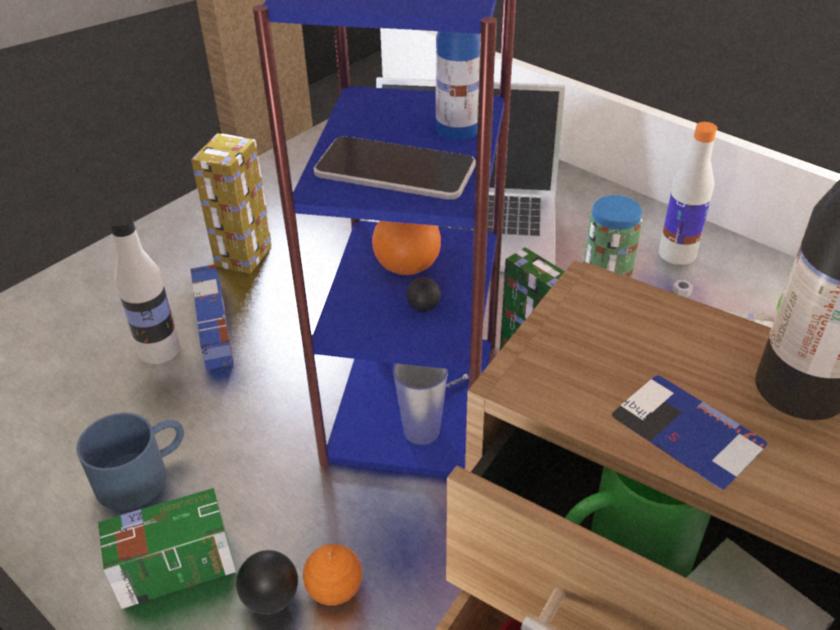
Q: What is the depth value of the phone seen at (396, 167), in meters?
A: 0.871
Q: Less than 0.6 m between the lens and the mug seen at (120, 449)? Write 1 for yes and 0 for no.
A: 0
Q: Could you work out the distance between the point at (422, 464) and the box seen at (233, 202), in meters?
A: 0.504
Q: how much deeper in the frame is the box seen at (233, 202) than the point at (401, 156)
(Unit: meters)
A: 0.416
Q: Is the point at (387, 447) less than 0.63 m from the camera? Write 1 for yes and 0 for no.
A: 0
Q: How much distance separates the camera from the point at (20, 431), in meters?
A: 1.154
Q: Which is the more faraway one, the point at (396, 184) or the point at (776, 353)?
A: point at (396, 184)
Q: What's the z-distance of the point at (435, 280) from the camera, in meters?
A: 1.054
